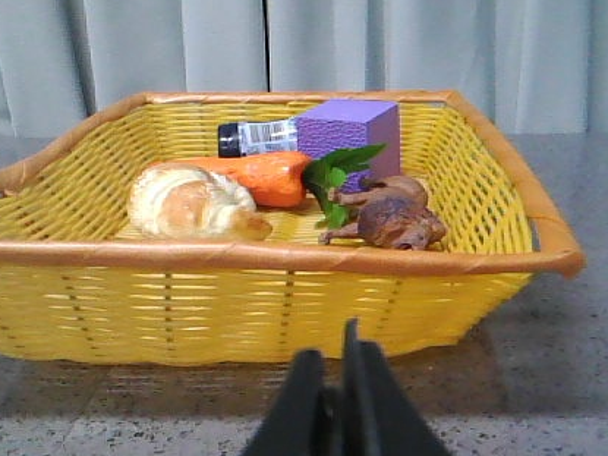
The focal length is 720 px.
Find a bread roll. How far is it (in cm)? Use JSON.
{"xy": [178, 200], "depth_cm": 42.6}
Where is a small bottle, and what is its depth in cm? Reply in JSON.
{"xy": [239, 137], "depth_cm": 57.1}
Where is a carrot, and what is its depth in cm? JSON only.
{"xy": [268, 176], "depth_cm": 50.4}
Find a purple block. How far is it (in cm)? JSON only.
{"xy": [334, 125], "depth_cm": 52.5}
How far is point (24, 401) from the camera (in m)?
0.314
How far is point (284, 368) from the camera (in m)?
0.330
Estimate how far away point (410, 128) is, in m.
0.616
